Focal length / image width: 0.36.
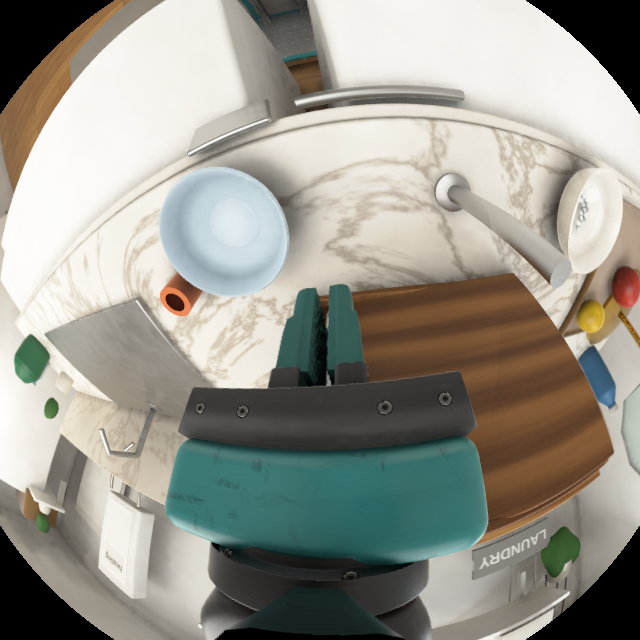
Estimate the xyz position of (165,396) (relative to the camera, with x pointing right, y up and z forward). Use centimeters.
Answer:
(-47.8, -23.6, 57.0)

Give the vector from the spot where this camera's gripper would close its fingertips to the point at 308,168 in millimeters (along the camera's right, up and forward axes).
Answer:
(-16, 142, 57)

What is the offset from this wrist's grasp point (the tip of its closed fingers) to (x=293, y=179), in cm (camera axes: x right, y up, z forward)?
(-3.1, 13.5, 6.5)

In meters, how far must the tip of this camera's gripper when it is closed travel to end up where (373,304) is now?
0.156

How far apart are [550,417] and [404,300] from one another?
0.209m

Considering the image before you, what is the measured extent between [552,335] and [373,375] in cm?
21.3

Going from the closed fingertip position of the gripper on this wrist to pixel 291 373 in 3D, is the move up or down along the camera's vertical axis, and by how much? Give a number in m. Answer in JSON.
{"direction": "down", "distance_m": 0.023}

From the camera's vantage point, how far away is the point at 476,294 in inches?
9.24

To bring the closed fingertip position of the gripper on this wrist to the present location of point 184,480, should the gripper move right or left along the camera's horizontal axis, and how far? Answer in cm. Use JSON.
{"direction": "left", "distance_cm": 4.6}

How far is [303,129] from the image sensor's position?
0.527 ft

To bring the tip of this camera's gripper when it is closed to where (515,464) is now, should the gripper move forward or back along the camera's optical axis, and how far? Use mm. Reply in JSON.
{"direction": "back", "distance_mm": 28}

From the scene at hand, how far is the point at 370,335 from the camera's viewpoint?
0.241 m

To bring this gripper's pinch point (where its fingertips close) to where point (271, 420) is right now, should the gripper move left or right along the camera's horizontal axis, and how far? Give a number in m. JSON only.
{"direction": "left", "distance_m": 0.019}

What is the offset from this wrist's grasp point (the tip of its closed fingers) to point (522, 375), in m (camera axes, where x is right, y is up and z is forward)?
(0.182, -0.056, 0.018)

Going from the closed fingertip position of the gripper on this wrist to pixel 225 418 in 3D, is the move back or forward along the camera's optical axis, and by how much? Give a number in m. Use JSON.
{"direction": "back", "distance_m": 0.067}

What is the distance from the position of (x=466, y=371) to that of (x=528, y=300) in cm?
14.5

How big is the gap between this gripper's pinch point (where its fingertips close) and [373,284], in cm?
16.8

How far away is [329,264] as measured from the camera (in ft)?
0.870

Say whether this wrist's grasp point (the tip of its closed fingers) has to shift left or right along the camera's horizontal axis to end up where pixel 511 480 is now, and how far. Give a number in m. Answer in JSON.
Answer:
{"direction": "right", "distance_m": 0.137}

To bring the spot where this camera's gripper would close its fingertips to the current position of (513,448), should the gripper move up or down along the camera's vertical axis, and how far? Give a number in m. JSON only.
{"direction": "down", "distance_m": 0.104}
